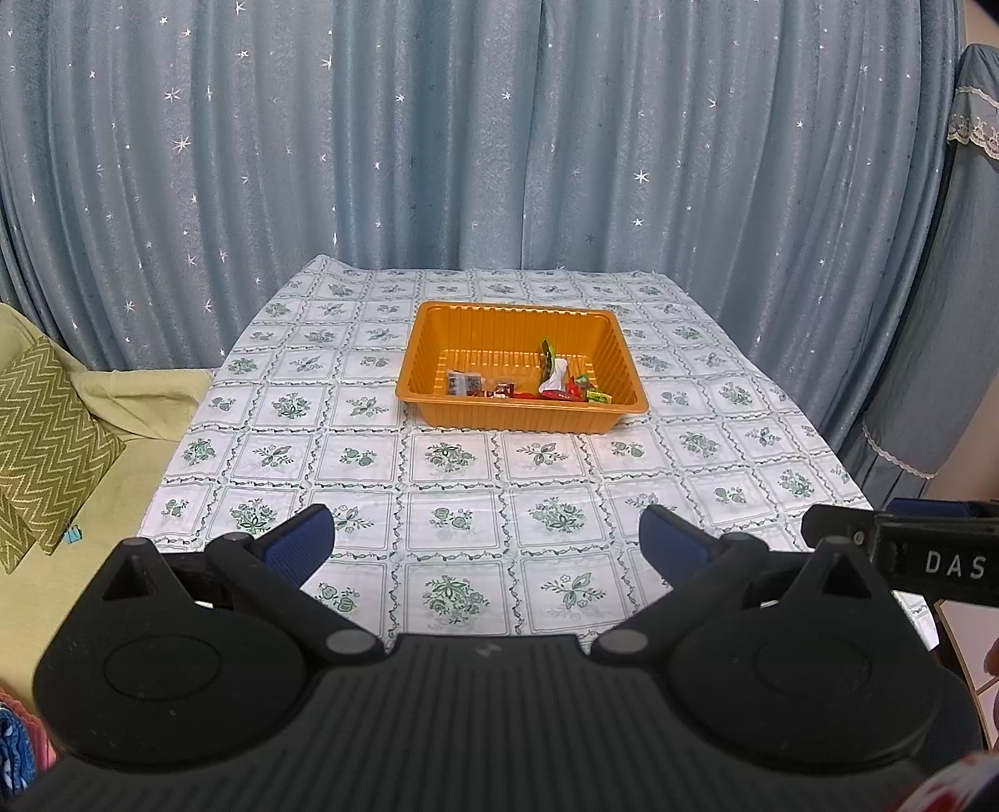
**Any idea how wide the orange tray is?**
27 cm

**How far is it from the pale green sofa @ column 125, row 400 over to the orange tray @ column 499, row 420?**
99 cm

